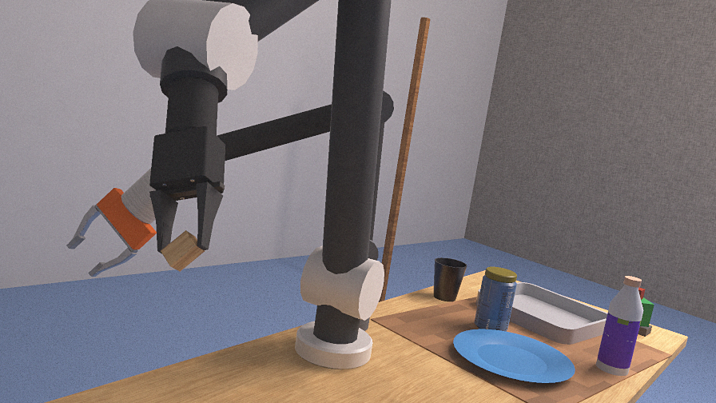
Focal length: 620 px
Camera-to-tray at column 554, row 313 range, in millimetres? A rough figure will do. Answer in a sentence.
I'd estimate 1507mm.

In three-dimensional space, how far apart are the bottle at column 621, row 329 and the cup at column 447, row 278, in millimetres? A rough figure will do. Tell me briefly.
About 415mm apart.

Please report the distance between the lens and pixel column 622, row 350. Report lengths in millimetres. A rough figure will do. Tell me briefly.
Roughly 1190mm from the viewpoint.

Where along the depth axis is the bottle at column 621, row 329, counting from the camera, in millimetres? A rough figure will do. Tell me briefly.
Depth: 1186mm.

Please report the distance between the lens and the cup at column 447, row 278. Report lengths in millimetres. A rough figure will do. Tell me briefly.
Approximately 1477mm.

